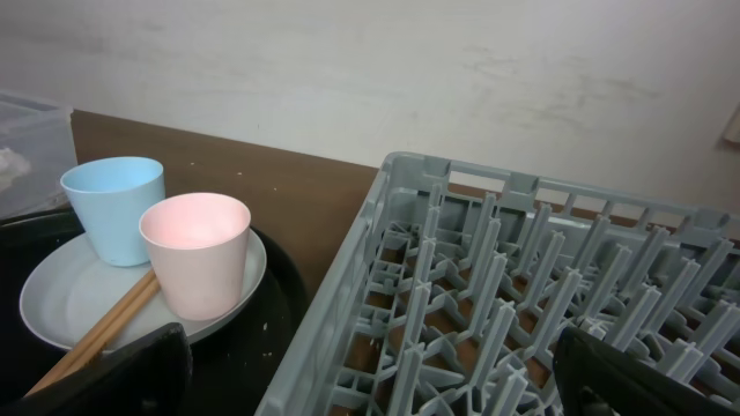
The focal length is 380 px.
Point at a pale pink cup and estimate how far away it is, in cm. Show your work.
Pixel: (193, 227)
Edges: (195, 193), (195, 319)
Size in the image = 319 - 193 = 126 px
Actual size ≈ 10.1 cm
Depth = focal length * actual size / size in the image = 380 * 10.1 / 126 = 30.5 cm
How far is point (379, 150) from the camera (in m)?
0.63
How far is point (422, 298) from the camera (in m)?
0.27
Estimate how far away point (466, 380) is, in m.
0.27
